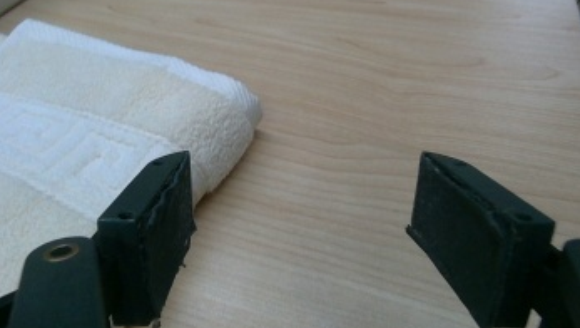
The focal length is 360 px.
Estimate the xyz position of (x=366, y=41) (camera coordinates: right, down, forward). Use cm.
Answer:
(5.4, -8.7, 25.6)

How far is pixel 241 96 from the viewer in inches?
7.10

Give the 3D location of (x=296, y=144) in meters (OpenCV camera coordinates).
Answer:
(0.003, -0.011, 0.201)

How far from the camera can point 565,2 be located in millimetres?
274

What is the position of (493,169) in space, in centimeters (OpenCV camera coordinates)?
(10.1, 0.3, 18.5)

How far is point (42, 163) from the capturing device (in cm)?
15.0

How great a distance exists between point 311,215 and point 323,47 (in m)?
0.133

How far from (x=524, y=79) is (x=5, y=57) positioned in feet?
0.998

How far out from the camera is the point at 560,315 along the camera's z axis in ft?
0.213

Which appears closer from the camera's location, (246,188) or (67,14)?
(246,188)

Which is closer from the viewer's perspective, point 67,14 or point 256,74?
point 256,74

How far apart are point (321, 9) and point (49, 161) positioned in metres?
0.222

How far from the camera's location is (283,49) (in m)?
0.255

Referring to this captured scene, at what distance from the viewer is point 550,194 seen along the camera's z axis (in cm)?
17.5

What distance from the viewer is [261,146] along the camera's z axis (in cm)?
20.1

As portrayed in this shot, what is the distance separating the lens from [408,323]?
0.469 feet

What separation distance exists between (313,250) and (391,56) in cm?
14.9

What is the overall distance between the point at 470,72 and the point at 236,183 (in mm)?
162

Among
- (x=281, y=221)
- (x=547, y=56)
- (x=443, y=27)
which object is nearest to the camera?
(x=281, y=221)

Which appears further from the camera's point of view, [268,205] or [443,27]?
[443,27]

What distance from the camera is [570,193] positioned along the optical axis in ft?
0.575

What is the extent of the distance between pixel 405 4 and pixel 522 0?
8.6 cm

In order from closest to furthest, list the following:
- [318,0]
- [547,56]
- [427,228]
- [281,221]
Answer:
[427,228] → [281,221] → [547,56] → [318,0]
